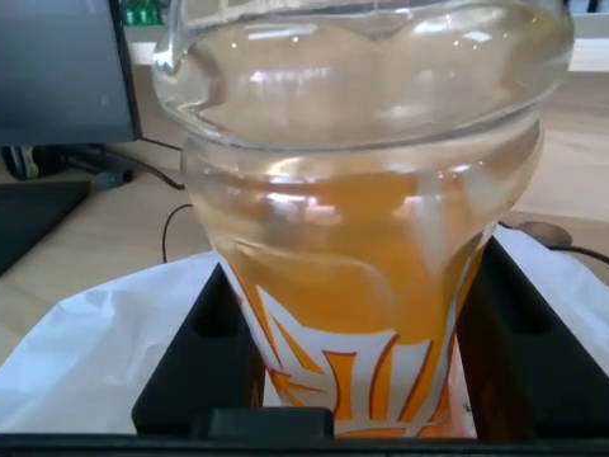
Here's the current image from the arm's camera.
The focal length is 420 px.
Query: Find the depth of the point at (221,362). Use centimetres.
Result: roughly 7.4 cm
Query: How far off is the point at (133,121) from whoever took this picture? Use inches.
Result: roughly 14.9 in
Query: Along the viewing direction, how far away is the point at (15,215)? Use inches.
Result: roughly 18.8 in
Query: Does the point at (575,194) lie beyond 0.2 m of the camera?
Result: yes
